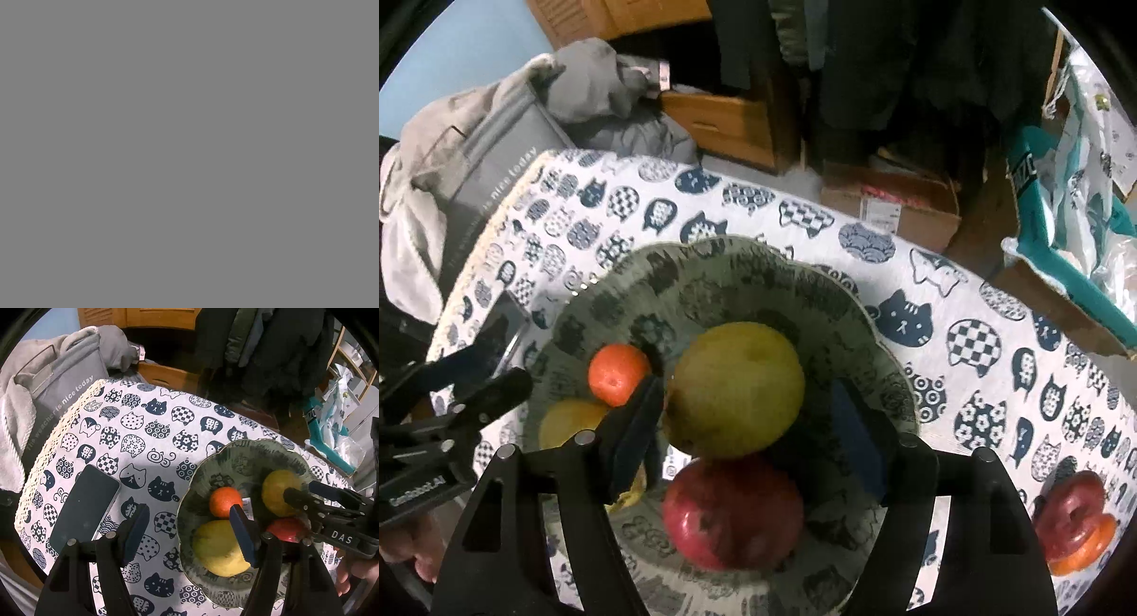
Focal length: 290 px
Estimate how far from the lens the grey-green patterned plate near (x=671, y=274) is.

~21 centimeters

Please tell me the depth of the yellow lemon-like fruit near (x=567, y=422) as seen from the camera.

~14 centimeters

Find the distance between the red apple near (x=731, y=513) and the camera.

~10 centimeters

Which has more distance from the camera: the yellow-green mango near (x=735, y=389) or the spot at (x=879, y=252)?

the spot at (x=879, y=252)

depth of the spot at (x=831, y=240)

~19 centimeters

